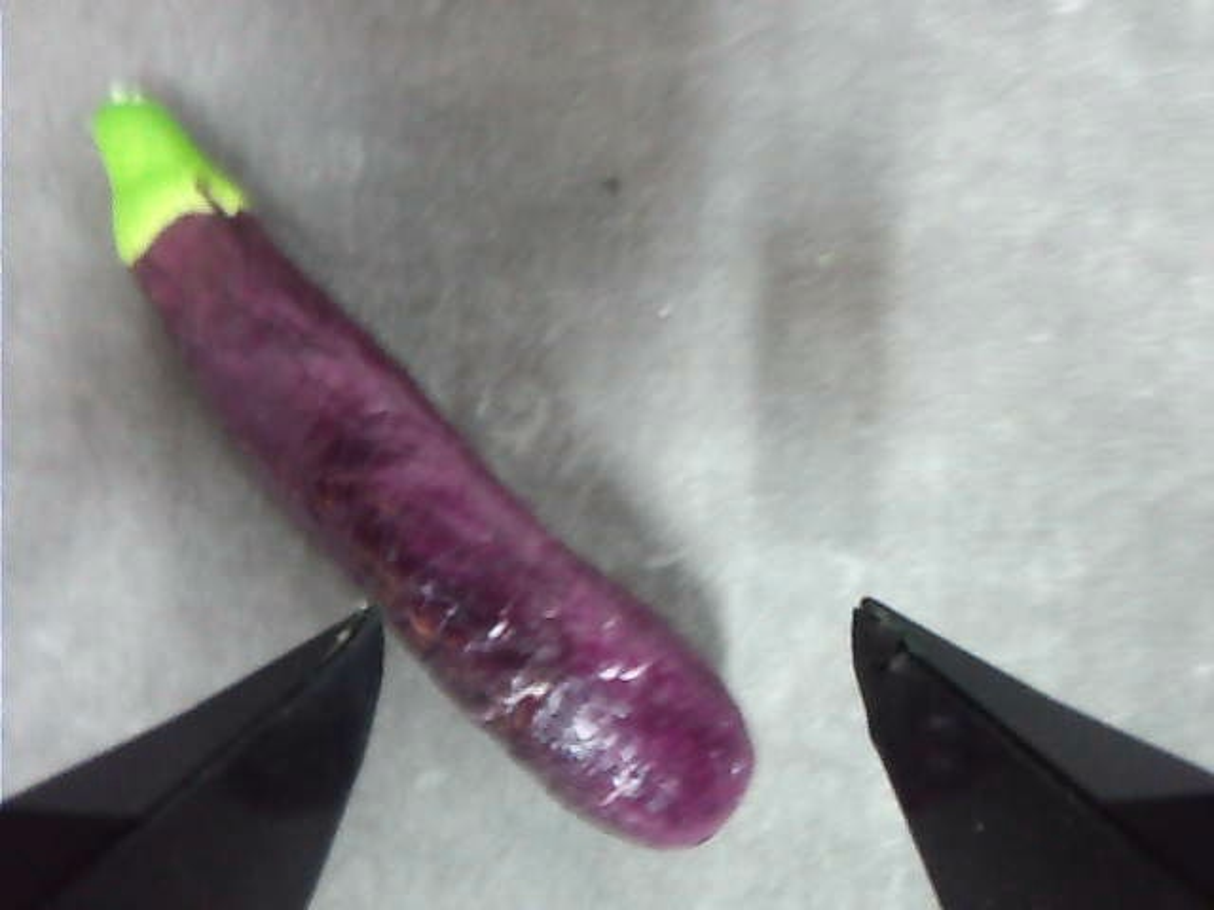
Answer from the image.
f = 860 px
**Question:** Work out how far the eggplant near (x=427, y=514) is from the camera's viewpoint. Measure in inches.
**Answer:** Depth: 6 inches.

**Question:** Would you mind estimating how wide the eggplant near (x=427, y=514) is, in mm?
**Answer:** I'd say 30 millimeters.

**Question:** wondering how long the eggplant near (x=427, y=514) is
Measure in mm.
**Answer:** Roughly 157 millimeters at its longest.

